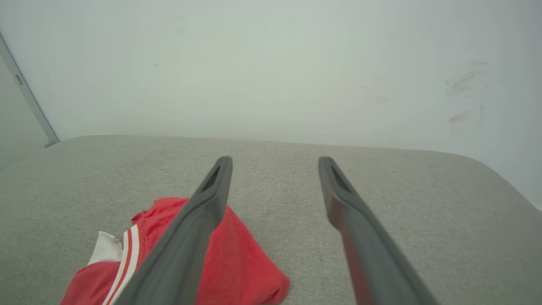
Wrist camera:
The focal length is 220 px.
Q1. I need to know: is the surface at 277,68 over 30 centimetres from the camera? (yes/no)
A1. yes

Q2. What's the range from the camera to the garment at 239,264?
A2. approx. 20.5 centimetres

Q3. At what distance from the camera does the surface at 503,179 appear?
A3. approx. 38.3 centimetres

